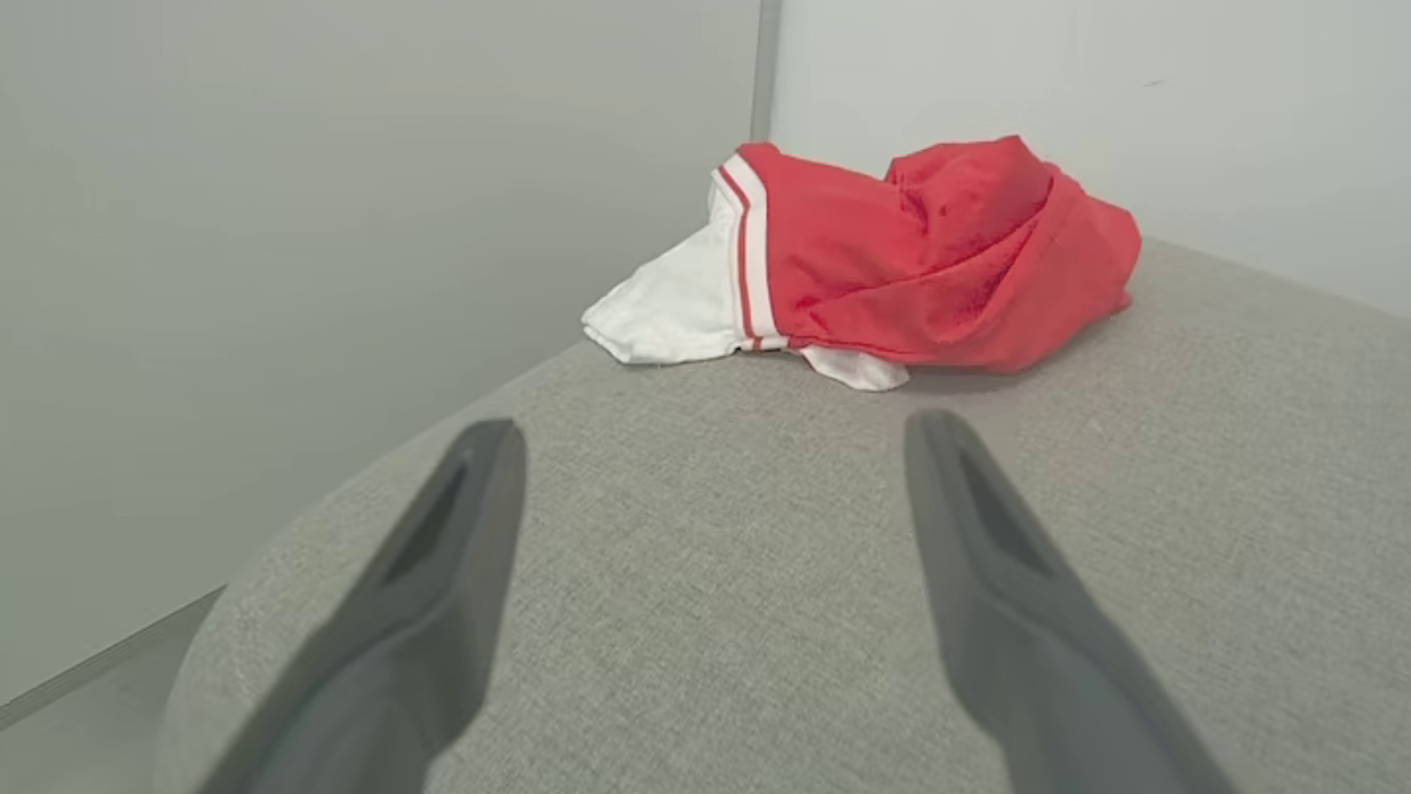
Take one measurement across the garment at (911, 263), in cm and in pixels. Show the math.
Real size: about 22.6 cm
Opposite edges: (640, 270), (1137, 258)
Apparent size = sqrt((1137 - 640)^2 + (270 - 258)^2) = 497 px
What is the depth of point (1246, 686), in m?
0.262
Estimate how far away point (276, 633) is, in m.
0.298
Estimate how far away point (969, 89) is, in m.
0.803
